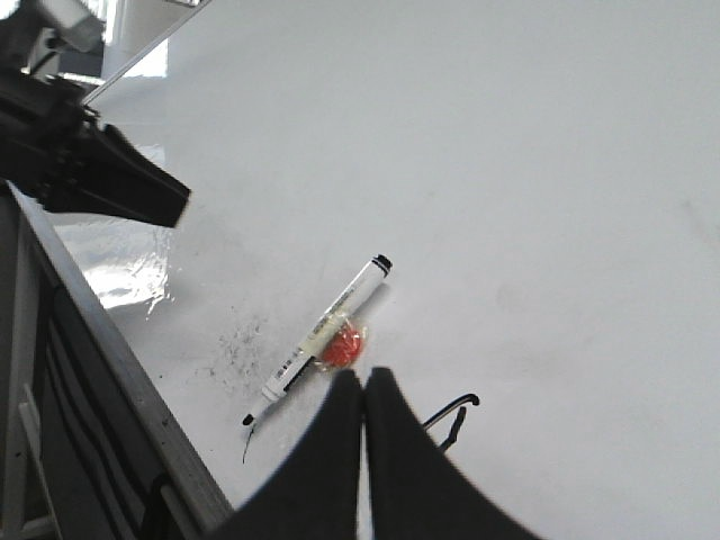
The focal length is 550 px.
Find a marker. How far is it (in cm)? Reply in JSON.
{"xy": [376, 270], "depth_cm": 36.9}
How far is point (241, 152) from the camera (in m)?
0.573
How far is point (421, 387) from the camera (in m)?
0.325
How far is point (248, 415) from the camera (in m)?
0.341
